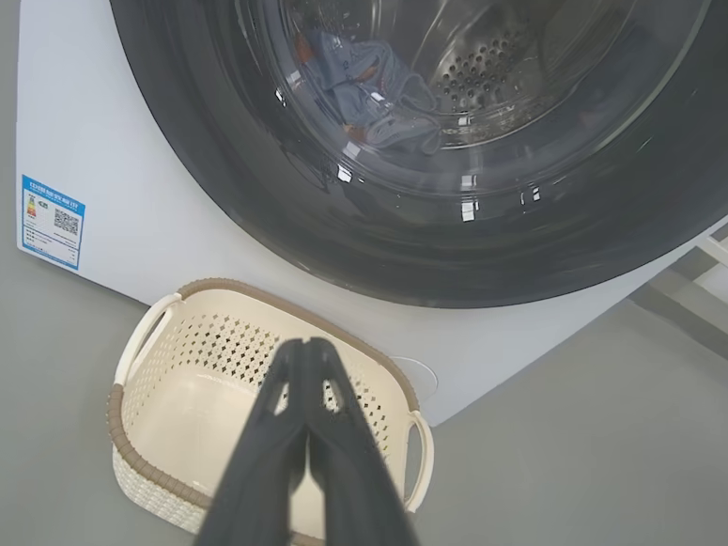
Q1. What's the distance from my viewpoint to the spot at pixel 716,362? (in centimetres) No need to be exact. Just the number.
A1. 134

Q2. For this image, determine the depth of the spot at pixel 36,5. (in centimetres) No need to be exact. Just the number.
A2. 32

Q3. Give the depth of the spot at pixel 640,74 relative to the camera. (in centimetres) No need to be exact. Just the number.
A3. 33

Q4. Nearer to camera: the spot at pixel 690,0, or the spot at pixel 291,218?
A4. spot at pixel 690,0

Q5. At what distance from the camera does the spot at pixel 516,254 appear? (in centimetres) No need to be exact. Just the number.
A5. 39

